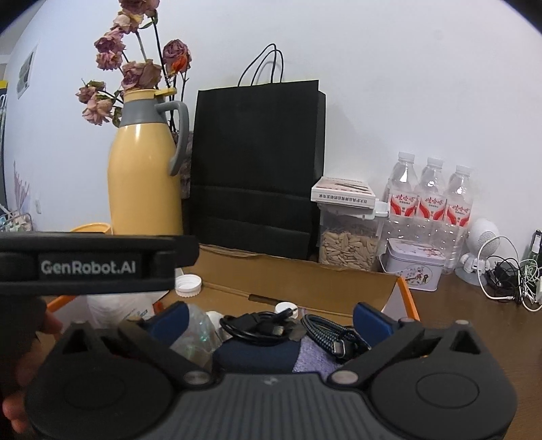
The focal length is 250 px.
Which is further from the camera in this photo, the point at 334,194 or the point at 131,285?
the point at 334,194

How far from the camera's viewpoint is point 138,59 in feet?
1.720

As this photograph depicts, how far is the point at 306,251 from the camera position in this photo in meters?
0.438

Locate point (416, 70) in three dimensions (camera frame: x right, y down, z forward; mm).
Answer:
(293, -354, 359)

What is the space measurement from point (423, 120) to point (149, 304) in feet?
1.811

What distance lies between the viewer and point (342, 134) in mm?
463

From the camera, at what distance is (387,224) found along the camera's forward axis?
44.2cm

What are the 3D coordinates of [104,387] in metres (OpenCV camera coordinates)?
(-0.041, 0.035, 0.044)

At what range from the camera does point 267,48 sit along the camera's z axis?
43.6 cm

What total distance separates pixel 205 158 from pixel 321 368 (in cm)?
43.3

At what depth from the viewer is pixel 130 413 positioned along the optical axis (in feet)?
0.125

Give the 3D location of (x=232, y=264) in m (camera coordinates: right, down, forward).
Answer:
(-0.054, 0.028, 0.337)

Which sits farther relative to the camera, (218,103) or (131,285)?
(218,103)

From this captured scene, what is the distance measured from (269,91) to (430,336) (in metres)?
0.429

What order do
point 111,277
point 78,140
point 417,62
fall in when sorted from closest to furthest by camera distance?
point 111,277 → point 417,62 → point 78,140

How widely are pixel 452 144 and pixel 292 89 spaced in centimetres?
34.0

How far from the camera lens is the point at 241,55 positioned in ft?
1.502

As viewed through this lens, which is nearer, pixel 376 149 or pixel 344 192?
pixel 344 192

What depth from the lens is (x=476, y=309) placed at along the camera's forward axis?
1.016ft

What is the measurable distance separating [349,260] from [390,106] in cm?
32.0

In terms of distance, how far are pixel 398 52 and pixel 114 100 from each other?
24.06 inches

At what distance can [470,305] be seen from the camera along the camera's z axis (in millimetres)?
326

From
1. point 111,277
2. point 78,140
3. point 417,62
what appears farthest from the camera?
point 78,140
